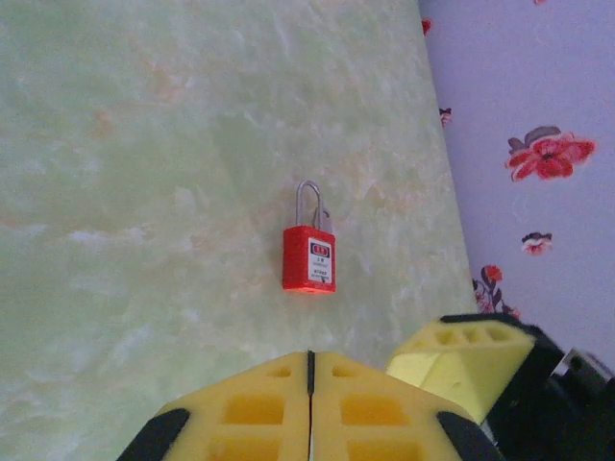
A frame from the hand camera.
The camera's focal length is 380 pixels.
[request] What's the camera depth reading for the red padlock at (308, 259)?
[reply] Approximately 0.266 metres.
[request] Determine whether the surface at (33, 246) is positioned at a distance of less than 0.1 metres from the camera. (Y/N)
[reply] N
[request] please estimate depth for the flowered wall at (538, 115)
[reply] I'd say 0.595 metres.
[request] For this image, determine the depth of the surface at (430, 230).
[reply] Close to 0.508 metres.
